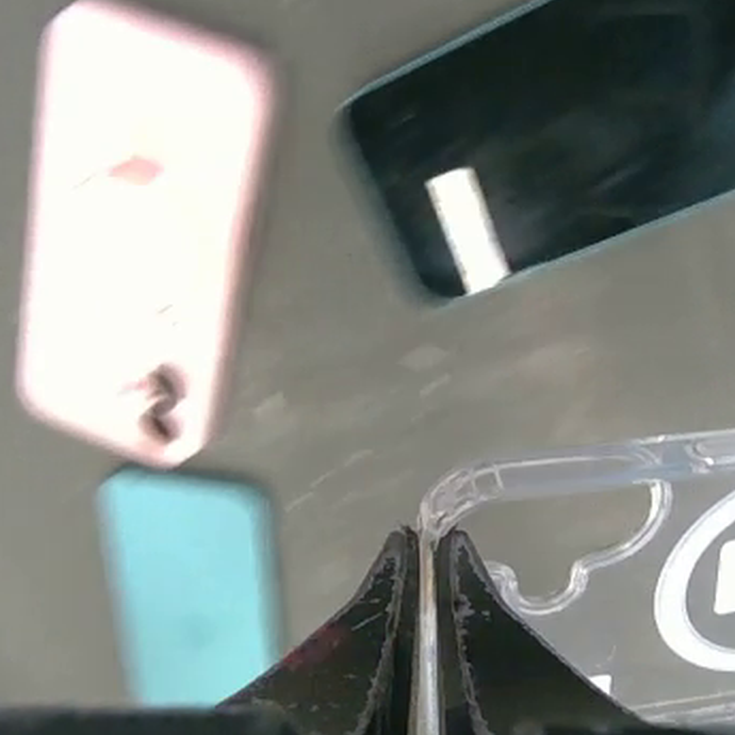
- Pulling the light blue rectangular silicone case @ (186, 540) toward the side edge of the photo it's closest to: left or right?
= left
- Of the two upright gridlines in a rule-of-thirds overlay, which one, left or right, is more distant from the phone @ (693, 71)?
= left
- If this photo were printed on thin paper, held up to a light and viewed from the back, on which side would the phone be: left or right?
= left
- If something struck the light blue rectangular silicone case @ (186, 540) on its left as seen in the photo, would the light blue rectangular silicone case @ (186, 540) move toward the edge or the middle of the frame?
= the middle
